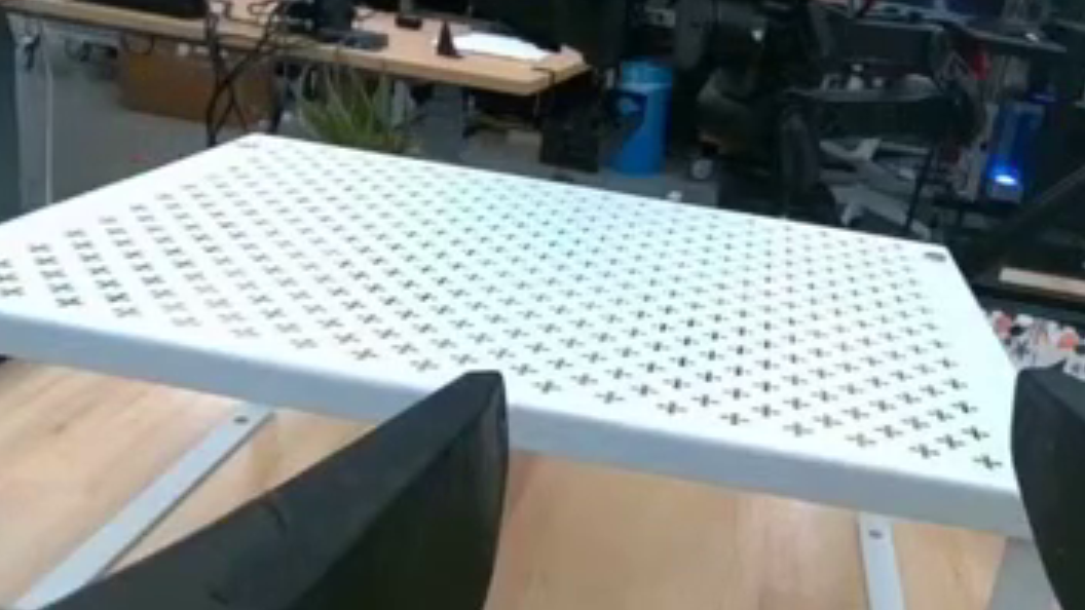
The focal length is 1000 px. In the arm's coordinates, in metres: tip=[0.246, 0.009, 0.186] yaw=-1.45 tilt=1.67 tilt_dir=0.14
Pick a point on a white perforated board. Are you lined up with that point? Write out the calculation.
White perforated board: at (291, 266)
Going straight down, the gripper lands: below the image
Gap right in the image ≈ -0.122 m
Gap up in the image ≈ 0.190 m
Image right, in the arm's axes = (cos(yaw), sin(yaw)) = (cos(-1.45), sin(-1.45)) = (0.121, -0.993)
Image up, in the arm's axes = (-sin(yaw), cos(yaw)) = (0.993, 0.121)
Move = gap right * image right + gap up * image up = -0.122 * (0.121, -0.993) + 0.190 * (0.993, 0.121) = (0.174, 0.144) m
Target = tip + move = (0.246, 0.009) + (0.174, 0.144) = (0.420, 0.153) m
Length of the move = sqrt(0.174^2 + 0.144^2) = 0.226 m
Lined up (within 0.02 m)? 0.226 >= 0.02, so no
